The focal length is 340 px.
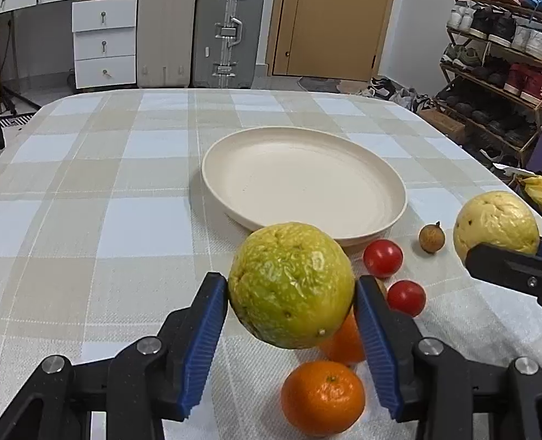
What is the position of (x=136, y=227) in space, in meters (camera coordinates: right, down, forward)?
(-0.110, 0.008, 0.260)

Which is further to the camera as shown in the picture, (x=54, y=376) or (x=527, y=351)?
(x=527, y=351)

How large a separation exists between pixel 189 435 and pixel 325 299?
0.366ft

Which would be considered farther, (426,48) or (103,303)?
(426,48)

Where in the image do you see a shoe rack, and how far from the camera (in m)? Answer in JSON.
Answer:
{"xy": [505, 38], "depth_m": 1.076}

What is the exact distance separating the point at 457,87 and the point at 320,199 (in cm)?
175.4

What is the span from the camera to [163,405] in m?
0.07

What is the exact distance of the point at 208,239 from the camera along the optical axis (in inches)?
10.31

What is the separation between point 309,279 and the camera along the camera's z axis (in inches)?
4.21

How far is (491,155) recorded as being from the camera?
1.39 metres

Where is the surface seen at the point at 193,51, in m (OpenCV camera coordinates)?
(-0.415, -0.867, 1.552)

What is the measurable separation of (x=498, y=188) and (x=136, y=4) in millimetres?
1658

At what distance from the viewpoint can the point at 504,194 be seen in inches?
5.81

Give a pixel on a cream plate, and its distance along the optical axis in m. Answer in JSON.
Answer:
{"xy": [304, 185], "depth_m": 0.332}

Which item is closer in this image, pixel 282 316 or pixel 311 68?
pixel 282 316

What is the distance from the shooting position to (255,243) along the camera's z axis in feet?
0.39

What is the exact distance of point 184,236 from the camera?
0.26 m

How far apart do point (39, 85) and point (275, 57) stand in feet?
5.44

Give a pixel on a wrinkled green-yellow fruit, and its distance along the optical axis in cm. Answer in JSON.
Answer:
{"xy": [291, 272], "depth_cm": 10.7}

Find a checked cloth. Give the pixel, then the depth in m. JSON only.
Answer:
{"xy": [91, 191], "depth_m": 0.288}

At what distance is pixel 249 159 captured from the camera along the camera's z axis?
1.173ft

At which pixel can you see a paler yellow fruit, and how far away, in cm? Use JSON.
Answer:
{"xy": [495, 220], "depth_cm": 14.0}

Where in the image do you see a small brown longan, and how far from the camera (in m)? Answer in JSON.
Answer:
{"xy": [431, 237], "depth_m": 0.265}
